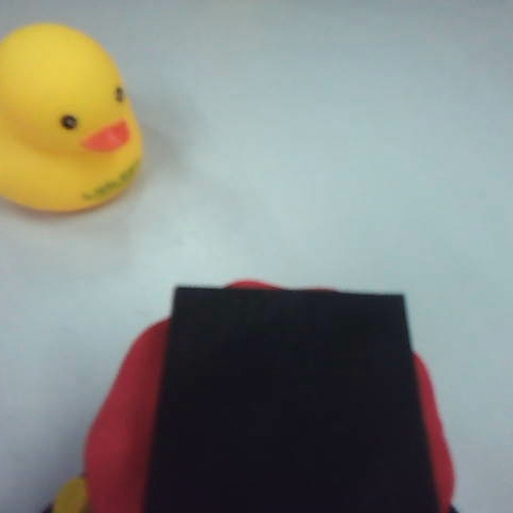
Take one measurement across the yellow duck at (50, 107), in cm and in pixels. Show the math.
Real size ~ 4.2 cm
Edges: (50, 24), (50, 210)
Apparent size = 210 - 24 = 186 px
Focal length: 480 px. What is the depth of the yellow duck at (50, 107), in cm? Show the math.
Depth = focal length * real size / apparent size = 480 * 4.2 / 186 = 10.8 cm
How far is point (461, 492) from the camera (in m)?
0.110
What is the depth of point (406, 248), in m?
0.141
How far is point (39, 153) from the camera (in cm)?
11.1
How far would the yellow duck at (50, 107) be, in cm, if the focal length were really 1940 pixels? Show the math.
Depth = focal length * real size / apparent size = 1940 * 4.2 / 186 = 43.8 cm
